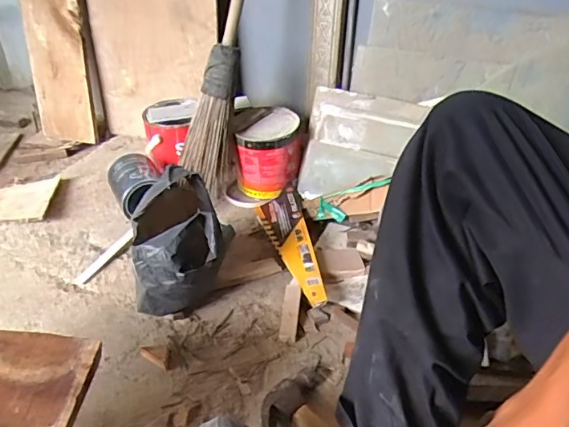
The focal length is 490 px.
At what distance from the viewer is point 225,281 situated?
895mm

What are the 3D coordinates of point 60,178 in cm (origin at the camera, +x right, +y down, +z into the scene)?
(-53.0, -8.3, 116.6)

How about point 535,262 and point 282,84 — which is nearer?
point 535,262

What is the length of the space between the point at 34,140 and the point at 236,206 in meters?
0.667

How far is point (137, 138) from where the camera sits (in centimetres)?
134.9

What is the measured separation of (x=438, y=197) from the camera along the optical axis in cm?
48.2

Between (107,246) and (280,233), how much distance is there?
354mm

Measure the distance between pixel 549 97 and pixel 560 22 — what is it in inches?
5.53

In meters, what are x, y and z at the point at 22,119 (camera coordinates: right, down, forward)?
(-0.776, -0.276, 1.455)

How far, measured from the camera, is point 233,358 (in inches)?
30.76

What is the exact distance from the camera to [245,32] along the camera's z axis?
3.591 ft

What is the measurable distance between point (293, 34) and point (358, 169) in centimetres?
46.9

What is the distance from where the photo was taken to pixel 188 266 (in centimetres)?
90.4

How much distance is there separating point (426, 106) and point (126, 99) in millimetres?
751

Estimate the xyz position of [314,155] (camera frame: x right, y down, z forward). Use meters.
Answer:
(0.067, -0.128, 1.087)

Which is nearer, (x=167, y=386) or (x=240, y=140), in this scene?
(x=167, y=386)

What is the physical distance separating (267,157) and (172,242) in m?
0.378

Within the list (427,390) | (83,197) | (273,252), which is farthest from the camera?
(83,197)

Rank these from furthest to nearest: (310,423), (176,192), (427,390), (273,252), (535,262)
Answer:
(273,252) > (176,192) > (310,423) > (427,390) > (535,262)

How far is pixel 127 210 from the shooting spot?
100.4 centimetres

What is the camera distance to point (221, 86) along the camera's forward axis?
1.006 meters

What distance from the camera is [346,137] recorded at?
108.2 centimetres
